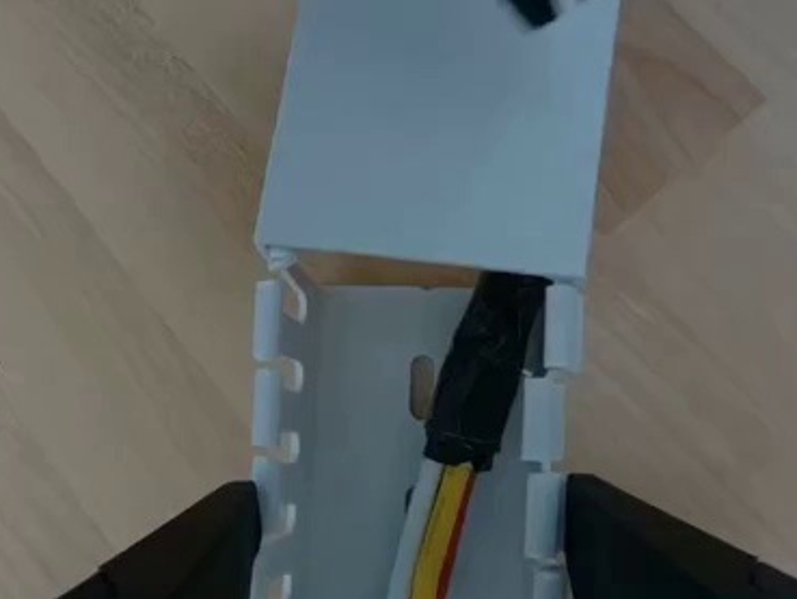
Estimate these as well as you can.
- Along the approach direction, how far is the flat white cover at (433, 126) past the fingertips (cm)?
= 1.3
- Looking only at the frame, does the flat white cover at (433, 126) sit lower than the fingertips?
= no
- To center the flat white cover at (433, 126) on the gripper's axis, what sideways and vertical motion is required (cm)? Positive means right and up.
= 0.3, 5.7
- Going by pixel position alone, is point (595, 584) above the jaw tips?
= no
